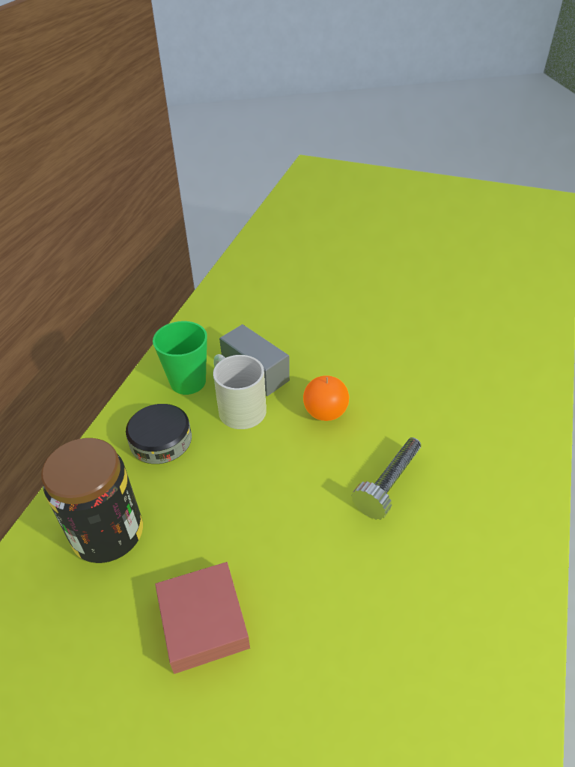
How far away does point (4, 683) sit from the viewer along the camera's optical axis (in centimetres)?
61.1

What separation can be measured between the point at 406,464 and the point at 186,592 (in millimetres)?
312

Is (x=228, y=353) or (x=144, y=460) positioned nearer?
(x=144, y=460)

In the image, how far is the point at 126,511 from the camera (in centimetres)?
67.1

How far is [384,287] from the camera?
42.53 inches

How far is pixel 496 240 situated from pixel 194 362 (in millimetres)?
687

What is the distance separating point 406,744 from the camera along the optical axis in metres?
0.567

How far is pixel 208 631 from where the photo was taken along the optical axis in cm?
61.4

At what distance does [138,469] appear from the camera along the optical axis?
80.0 cm

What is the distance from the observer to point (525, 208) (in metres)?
1.271

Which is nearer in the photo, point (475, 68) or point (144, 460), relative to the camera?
point (144, 460)

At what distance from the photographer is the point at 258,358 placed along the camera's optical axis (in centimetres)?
87.0

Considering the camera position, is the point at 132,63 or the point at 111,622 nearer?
the point at 111,622

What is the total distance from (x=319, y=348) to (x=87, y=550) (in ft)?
1.532

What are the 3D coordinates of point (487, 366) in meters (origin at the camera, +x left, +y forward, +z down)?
(-0.308, 0.930, -0.026)

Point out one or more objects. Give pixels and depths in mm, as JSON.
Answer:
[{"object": "box", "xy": [201, 617], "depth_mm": 624}, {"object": "cup", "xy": [186, 365], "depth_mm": 846}]

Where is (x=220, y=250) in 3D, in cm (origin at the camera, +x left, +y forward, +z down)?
(29.9, 269.1, -59.3)

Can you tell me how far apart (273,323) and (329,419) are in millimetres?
245
